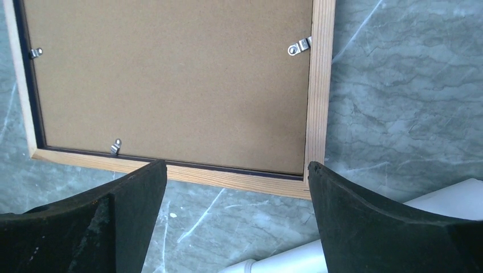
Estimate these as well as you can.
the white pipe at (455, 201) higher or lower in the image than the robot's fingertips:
Lower.
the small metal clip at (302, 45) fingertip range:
10.4 cm.
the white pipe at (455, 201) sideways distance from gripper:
Right by 14.5 cm.
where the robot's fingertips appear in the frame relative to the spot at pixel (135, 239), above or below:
Above.
